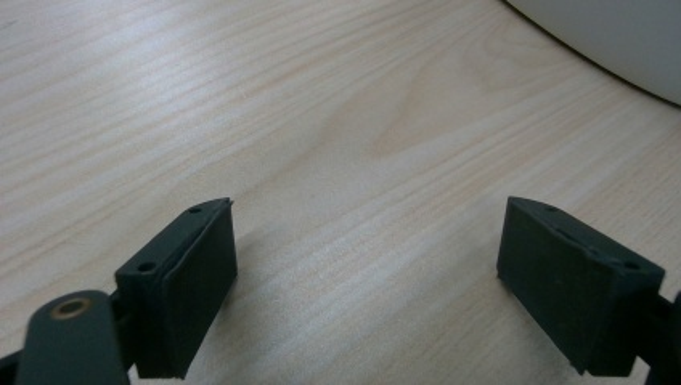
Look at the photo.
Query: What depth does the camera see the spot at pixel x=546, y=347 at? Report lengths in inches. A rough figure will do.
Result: 4 in
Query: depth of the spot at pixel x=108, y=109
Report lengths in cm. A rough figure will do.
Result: 13 cm
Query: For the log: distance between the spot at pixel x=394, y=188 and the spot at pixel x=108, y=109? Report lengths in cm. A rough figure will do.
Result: 11 cm
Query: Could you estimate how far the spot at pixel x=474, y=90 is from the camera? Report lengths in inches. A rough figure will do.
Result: 6 in
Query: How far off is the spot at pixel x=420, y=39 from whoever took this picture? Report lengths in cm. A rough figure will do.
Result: 16 cm
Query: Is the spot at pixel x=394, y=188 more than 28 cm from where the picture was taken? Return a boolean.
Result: false
